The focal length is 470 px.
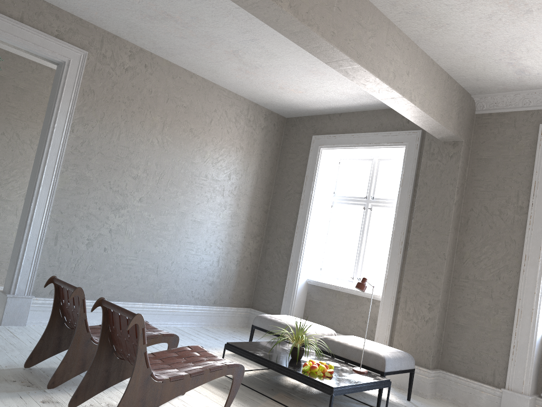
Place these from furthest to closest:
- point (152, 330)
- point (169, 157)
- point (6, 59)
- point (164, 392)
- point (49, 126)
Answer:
1. point (6, 59)
2. point (169, 157)
3. point (49, 126)
4. point (152, 330)
5. point (164, 392)

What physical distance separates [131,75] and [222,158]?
1635 millimetres

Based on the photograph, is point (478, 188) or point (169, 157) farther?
point (169, 157)

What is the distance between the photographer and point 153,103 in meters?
5.76

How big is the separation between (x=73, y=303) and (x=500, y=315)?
396 centimetres

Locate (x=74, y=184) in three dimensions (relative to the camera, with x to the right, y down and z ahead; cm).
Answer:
(-237, -21, 513)

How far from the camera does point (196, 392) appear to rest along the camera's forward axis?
374cm

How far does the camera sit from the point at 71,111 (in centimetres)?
504

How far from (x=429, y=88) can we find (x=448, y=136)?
796 mm

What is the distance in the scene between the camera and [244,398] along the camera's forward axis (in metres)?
3.82

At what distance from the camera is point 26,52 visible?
485 cm

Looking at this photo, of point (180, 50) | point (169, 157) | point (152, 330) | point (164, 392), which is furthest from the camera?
point (169, 157)

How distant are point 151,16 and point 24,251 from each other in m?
2.71

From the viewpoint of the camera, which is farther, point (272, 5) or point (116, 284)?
point (116, 284)

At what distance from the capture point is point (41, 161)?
4.87 meters

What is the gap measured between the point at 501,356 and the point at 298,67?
3.72 metres

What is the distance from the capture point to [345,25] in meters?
3.54

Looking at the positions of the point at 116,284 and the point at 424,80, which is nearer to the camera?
the point at 424,80

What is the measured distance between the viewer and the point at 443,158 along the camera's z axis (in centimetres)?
527

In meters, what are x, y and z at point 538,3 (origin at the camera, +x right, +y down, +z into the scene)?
(1.78, -1.44, 3.38)

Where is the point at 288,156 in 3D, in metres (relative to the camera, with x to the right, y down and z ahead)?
(-0.04, -0.73, 7.23)

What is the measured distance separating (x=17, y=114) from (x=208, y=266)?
3560mm

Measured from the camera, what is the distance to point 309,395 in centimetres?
424
